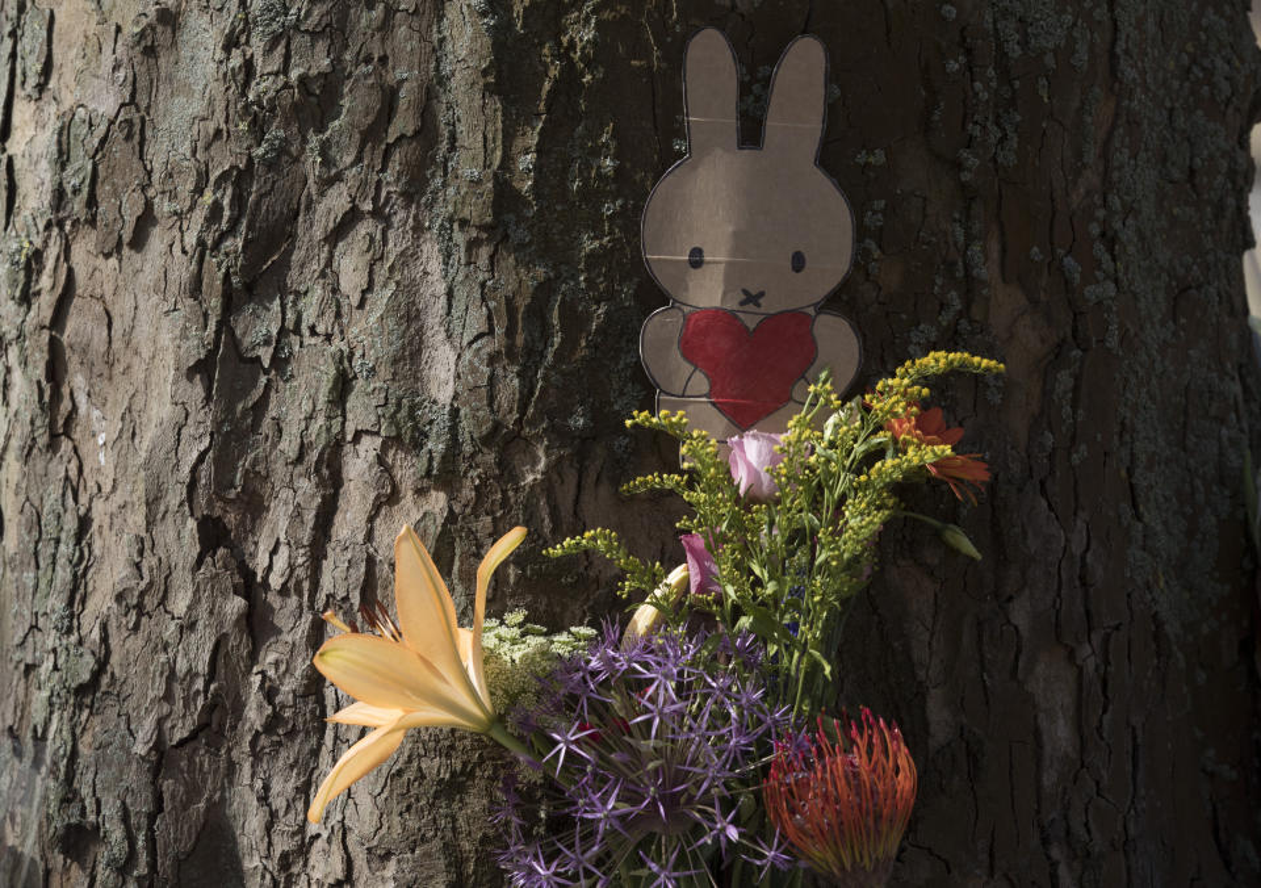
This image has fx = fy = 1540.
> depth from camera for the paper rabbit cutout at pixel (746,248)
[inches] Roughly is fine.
About 31 inches.
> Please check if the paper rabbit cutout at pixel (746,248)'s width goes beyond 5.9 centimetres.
Yep.
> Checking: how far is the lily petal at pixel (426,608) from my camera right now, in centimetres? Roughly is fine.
About 69 centimetres.
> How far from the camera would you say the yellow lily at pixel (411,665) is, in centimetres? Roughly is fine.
About 69 centimetres.
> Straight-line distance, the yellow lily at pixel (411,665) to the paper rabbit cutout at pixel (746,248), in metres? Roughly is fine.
About 0.27 metres.
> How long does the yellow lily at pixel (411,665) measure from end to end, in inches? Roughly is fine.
About 6 inches.
